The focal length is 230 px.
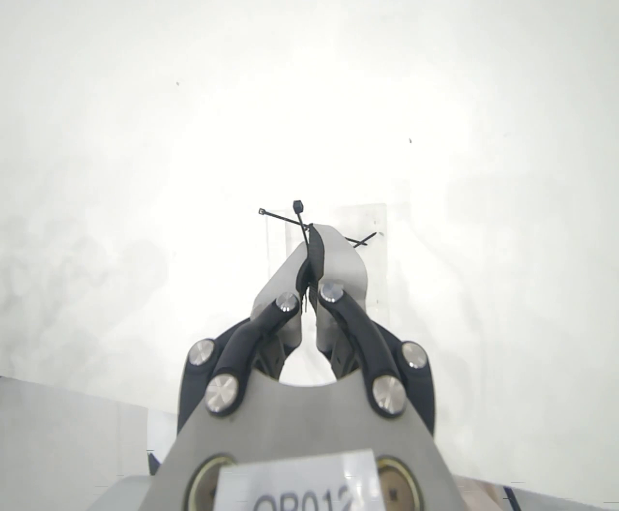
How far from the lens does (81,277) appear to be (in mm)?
263

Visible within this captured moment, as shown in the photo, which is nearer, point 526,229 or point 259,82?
point 526,229

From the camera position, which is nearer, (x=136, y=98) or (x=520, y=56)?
(x=520, y=56)

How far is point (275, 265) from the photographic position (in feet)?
0.695

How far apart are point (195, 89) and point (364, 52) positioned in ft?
0.564

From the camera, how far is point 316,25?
199 mm

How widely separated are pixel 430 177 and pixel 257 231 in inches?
6.46

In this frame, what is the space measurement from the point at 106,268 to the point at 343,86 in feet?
1.077

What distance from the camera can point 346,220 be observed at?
199 millimetres

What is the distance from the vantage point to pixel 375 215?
0.638 ft

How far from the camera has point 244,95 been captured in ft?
0.705

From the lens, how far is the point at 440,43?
0.180 m

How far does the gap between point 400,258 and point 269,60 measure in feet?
0.738

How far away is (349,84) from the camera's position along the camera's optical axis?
0.196 metres

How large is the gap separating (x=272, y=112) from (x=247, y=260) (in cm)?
14.7

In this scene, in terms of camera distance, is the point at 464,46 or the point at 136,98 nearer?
the point at 464,46

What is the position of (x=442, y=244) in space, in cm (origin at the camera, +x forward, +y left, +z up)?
(18.6, -11.1, 0.1)

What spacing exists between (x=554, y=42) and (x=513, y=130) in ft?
0.227

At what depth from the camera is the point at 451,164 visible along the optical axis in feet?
0.597

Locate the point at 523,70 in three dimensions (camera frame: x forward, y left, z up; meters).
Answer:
(0.168, -0.163, 0.135)

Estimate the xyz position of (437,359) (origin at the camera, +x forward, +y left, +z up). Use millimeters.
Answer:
(188, -109, -100)
